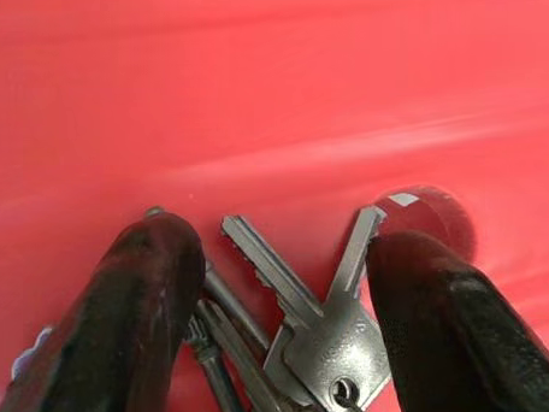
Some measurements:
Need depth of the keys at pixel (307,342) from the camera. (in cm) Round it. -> 10 cm.
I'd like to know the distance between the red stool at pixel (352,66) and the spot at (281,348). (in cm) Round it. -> 8 cm.
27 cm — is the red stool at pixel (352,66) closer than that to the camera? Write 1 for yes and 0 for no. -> 1
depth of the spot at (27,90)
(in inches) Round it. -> 5 in.
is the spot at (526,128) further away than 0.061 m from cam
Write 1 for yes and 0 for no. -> 1
